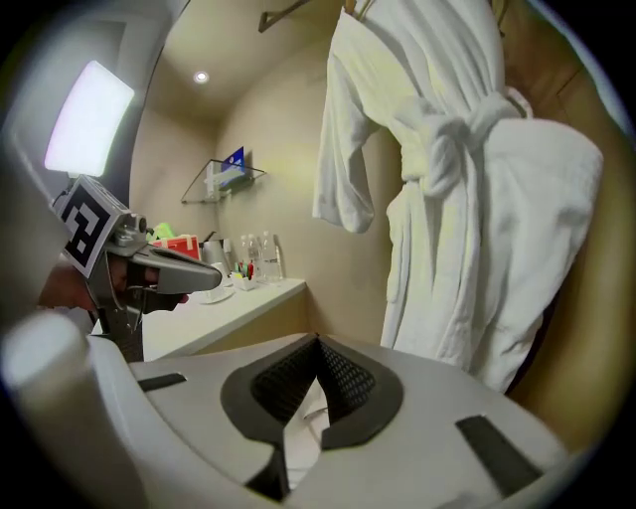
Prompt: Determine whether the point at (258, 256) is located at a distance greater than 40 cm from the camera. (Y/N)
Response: Y.

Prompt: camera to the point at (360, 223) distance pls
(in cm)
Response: 31.0 cm, roughly.

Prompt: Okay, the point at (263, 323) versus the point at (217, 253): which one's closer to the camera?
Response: The point at (263, 323) is in front.

